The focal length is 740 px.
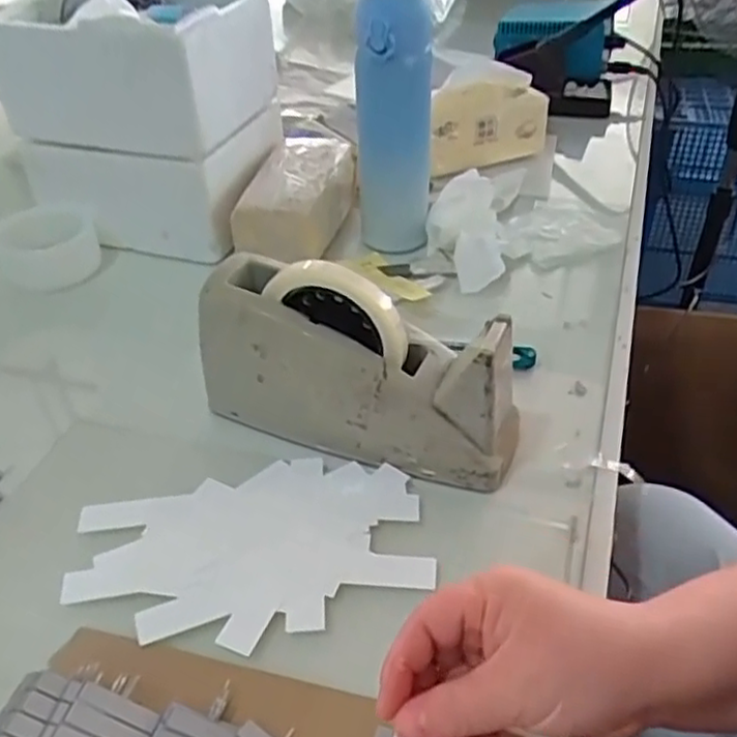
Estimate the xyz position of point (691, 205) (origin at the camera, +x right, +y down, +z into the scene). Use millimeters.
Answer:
(746, -376, 1710)

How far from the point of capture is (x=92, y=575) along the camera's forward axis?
0.427 metres

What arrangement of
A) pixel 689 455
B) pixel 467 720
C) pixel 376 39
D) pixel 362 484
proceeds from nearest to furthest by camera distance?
pixel 467 720, pixel 362 484, pixel 376 39, pixel 689 455

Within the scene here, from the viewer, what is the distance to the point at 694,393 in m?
1.027

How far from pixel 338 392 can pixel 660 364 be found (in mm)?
681

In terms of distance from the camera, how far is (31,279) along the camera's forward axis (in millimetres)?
651

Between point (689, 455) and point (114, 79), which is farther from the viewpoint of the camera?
point (689, 455)

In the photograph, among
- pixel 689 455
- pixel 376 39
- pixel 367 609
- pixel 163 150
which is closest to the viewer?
pixel 367 609

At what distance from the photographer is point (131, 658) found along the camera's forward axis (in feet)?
1.265

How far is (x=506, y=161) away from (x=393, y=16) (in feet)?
0.966

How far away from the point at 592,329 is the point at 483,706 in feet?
1.185

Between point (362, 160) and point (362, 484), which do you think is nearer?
point (362, 484)

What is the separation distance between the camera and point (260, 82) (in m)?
0.697

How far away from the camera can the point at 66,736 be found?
0.332 m

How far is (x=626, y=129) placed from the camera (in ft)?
3.329

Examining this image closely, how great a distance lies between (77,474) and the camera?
491 millimetres

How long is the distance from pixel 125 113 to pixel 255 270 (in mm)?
239

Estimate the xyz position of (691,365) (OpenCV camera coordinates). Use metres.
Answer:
(0.438, -0.004, 1.004)

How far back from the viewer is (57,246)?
26.27 inches

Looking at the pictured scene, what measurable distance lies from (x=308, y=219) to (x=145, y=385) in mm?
205

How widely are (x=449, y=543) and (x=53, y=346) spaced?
0.389 metres

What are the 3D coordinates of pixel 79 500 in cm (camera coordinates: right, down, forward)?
(-18.5, 8.4, 47.3)

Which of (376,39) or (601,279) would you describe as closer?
(376,39)
